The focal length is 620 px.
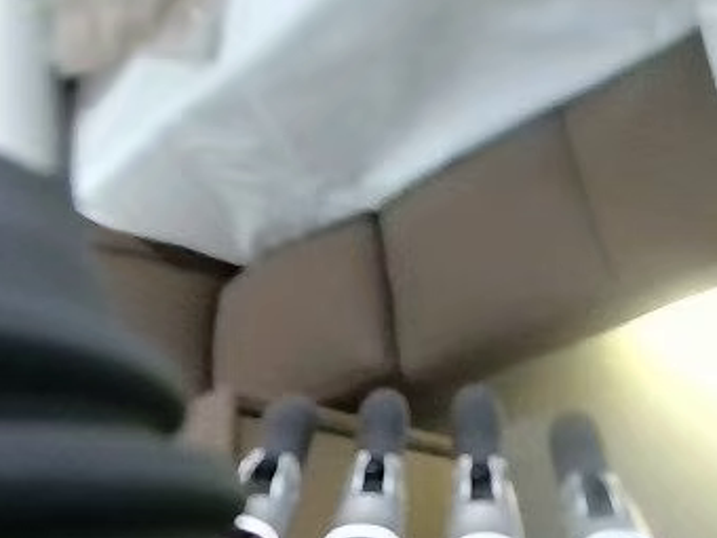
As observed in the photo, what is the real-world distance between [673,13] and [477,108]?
0.141 m

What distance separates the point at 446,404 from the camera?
21.52 inches

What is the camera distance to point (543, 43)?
17.81 inches

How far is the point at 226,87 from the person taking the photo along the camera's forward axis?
1.676 feet

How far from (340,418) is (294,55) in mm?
265

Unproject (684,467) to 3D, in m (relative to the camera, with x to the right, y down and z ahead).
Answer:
(0.278, 0.167, 0.503)

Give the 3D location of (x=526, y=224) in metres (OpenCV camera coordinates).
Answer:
(0.126, -0.033, 0.473)

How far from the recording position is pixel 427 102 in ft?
1.638

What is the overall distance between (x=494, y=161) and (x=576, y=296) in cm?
12.9

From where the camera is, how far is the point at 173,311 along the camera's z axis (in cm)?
66.6

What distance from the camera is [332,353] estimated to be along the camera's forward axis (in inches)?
22.18

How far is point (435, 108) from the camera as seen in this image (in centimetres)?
50.1

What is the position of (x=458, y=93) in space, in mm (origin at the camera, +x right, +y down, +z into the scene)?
(76, -129, 490)

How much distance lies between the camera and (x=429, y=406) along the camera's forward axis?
0.546 m

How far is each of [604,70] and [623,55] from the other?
0.048 ft

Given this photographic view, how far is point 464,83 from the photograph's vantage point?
483 millimetres

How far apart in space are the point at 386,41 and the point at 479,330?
217mm
